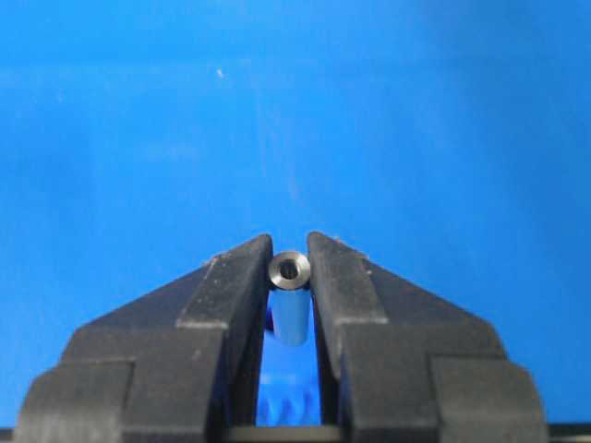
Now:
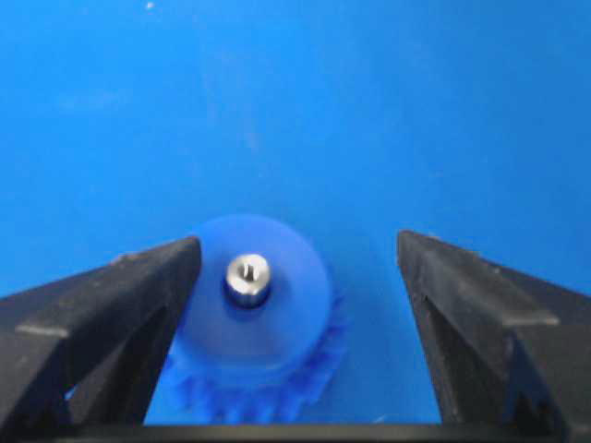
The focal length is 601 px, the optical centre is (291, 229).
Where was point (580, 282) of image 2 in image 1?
[517, 329]
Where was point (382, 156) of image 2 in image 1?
[369, 223]
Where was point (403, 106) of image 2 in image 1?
[388, 183]
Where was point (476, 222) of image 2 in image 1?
[439, 279]
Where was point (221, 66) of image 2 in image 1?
[247, 147]
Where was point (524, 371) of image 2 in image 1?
on the gripper
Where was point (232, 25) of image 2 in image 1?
[257, 113]
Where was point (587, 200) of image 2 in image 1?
[529, 264]
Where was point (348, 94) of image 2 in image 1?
[345, 172]
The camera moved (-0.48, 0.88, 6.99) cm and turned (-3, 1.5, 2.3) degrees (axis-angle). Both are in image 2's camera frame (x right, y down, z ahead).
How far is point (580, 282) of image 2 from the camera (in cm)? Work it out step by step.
Same point in image 1: (517, 329)
Lens distortion: small
With the camera's turn undone = (517, 329) rotated by (3, -1.5, -2.3) degrees = (501, 287)
Disparity in x = 501 − 580 = -79 px
Pixels from centre = 501 − 291 = 210 px
Depth = (focal length × move right − pixels from centre × move ahead) / disparity = (601 × (-0.48) − 210 × 6.99) / (-79) = (-288.48 − 1467.9) / (-79) = -1756.38 / (-79) = 22.2 cm
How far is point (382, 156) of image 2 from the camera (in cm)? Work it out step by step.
Same point in image 1: (369, 223)
Lens distortion: small
With the camera's turn undone = (369, 223) rotated by (3, -1.5, -2.3) degrees = (352, 189)
Disparity in y = 189 − 156 = 33 px
Pixels from centre = 189 − 229 = -40 px
Depth = (focal length × move down − pixels from centre × move ahead) / disparity = (601 × 0.88 − (-40) × 6.99) / 33 = (528.88 − (-279.6)) / 33 = 808.48 / 33 = 24.5 cm
